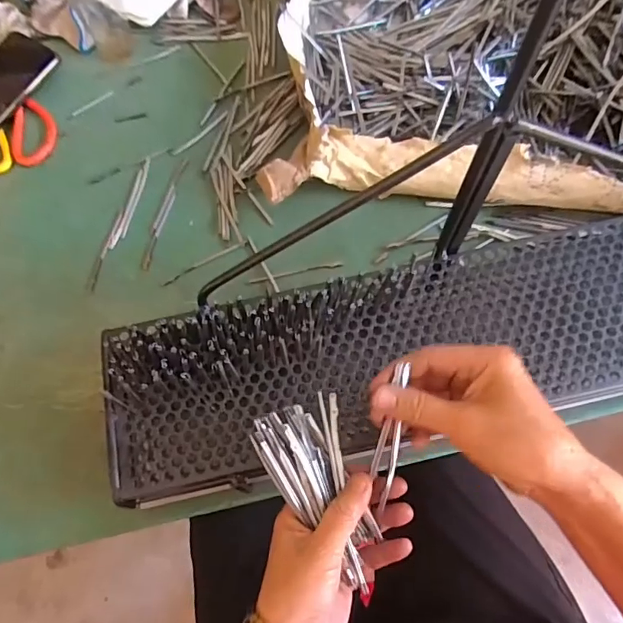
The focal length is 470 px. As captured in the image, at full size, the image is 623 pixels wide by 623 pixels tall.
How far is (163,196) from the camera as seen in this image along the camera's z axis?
554 mm

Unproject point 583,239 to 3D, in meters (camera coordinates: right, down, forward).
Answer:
(0.232, -0.058, 0.414)

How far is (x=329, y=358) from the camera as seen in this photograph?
0.381m

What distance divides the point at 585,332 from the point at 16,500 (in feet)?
1.716

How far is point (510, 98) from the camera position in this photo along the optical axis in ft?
0.877

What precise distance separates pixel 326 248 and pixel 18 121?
15.81 inches

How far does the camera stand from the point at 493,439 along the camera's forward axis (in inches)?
10.36

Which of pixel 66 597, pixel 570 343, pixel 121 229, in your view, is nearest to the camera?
pixel 570 343

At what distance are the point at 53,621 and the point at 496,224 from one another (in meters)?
1.115

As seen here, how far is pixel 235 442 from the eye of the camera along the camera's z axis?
35.6 centimetres

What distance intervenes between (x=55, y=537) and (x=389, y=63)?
60.8 centimetres

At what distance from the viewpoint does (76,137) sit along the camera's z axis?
595 millimetres

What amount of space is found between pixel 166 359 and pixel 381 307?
17.7 cm

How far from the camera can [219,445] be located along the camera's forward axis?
352 millimetres

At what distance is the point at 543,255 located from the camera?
41.0 cm

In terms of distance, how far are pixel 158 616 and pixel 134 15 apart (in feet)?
3.465

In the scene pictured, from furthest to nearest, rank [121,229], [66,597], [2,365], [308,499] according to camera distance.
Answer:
[66,597]
[121,229]
[2,365]
[308,499]

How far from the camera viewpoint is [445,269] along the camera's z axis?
410mm

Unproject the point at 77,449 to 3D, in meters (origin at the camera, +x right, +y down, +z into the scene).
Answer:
(-0.229, 0.136, 0.449)

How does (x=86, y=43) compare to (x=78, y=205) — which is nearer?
(x=78, y=205)

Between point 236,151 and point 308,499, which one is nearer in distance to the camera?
point 308,499

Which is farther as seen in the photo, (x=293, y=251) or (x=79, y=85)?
(x=79, y=85)

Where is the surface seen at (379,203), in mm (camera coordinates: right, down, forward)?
(74, -113, 534)
